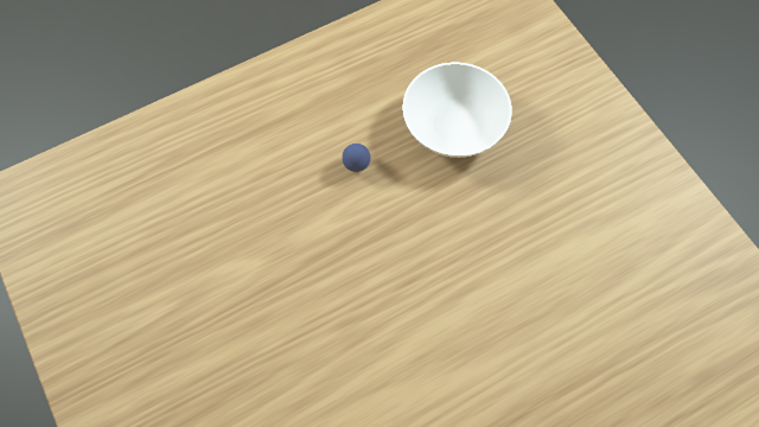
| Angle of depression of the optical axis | 66° |
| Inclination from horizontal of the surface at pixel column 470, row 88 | 46° |
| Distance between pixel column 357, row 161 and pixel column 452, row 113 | 16.8 cm |
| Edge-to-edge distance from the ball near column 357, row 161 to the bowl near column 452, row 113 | 6.3 cm |
